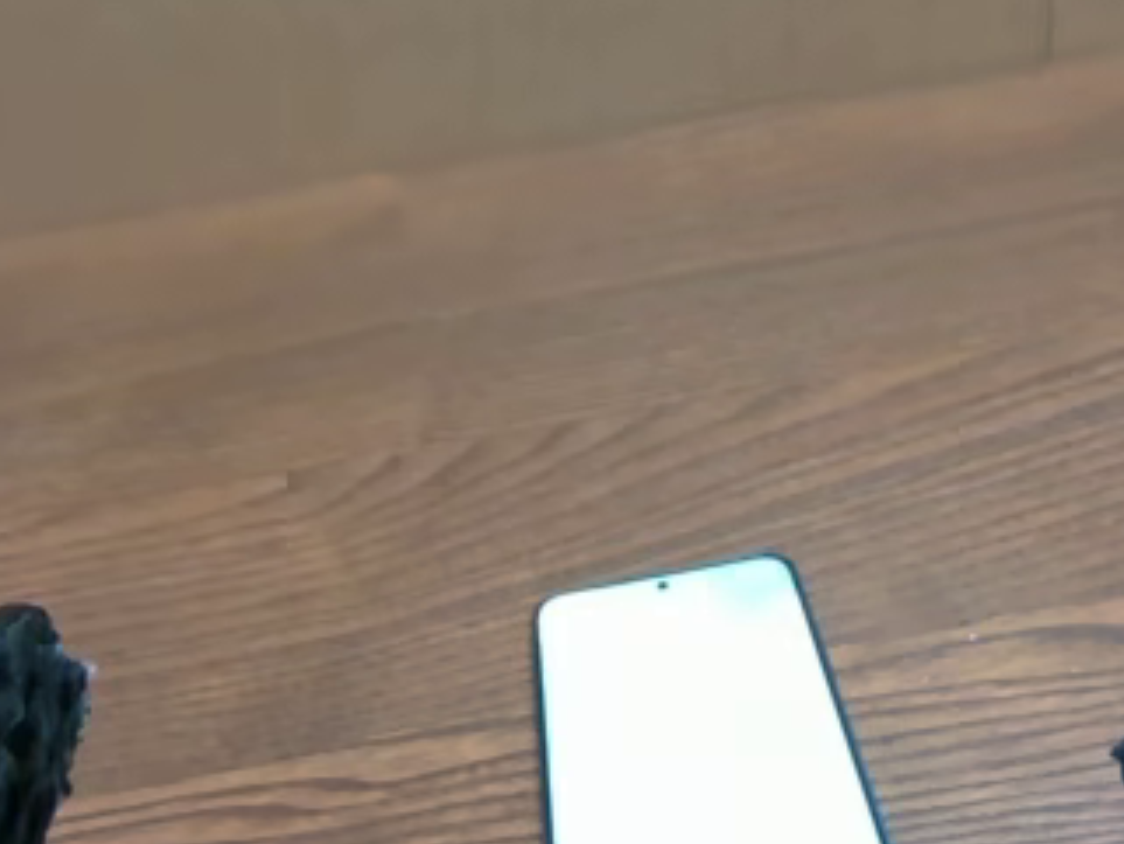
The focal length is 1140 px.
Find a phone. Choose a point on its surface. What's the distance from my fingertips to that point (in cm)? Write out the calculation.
Where the fingertips would meet: pixel (615, 671), depth ≈ 9.5 cm
Phone: pixel (705, 772), depth ≈ 27.0 cm
Ahead = object depth − fingertip depth = 27.0 − 9.5 = 17.5 cm
Right of the fingertips ≈ 2.0 cm
Down from the fingertips ≈ 8.6 cm
Total distance = √(ahead² + right² + down²) = √(17.5² + 2.0² + 8.6²) = 19.6 cm
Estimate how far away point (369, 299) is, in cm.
50.5
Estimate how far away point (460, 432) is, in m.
0.410
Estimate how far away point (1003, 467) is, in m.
0.358
